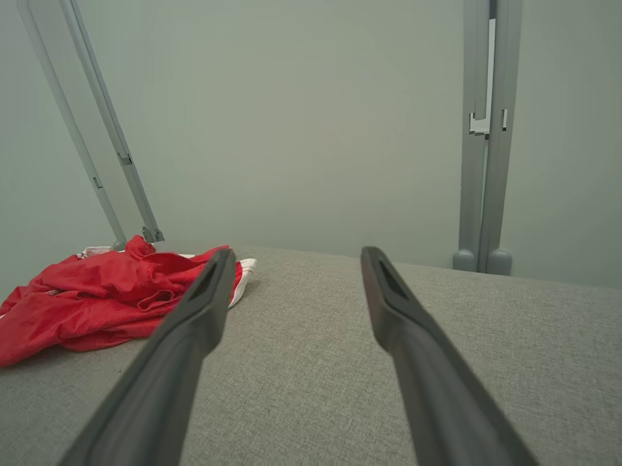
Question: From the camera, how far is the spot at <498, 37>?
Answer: About 0.462 meters.

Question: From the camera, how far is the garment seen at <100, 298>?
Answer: About 0.336 meters.

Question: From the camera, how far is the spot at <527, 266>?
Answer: About 0.591 meters.

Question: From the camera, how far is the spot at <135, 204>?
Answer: About 0.938 meters.

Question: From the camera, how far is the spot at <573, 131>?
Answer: About 0.467 meters.

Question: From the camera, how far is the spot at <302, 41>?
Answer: About 0.568 meters.

